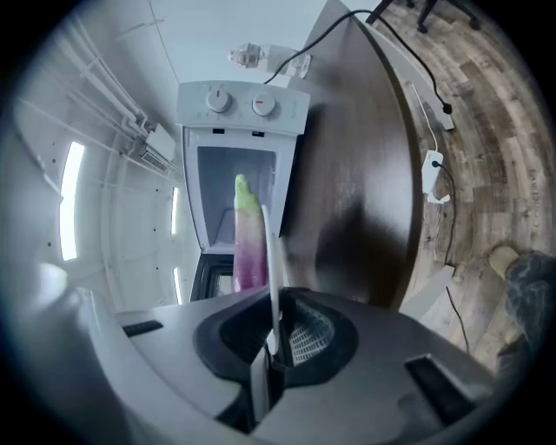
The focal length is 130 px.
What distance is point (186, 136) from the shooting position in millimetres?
201

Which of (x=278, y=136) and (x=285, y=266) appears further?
(x=285, y=266)

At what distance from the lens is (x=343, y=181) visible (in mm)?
144

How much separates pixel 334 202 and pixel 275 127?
17.0 centimetres

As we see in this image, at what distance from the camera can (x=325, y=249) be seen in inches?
7.11

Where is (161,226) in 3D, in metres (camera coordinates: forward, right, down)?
(2.831, -3.196, 0.169)

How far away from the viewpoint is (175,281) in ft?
10.34

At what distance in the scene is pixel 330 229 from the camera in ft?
0.56

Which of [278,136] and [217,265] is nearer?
[278,136]

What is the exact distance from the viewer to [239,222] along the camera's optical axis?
130 millimetres

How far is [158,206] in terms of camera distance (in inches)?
106.61

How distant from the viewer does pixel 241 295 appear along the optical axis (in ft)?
0.27

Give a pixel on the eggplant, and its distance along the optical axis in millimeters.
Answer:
(249, 238), 130 millimeters

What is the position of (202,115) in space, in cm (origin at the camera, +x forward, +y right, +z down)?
(16.9, -13.1, -18.0)

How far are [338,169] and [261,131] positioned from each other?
0.17 meters

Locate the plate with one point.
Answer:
(272,261)

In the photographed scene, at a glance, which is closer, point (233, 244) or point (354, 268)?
point (354, 268)

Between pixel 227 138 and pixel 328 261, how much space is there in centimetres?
28.3

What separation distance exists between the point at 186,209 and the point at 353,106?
15.576 feet
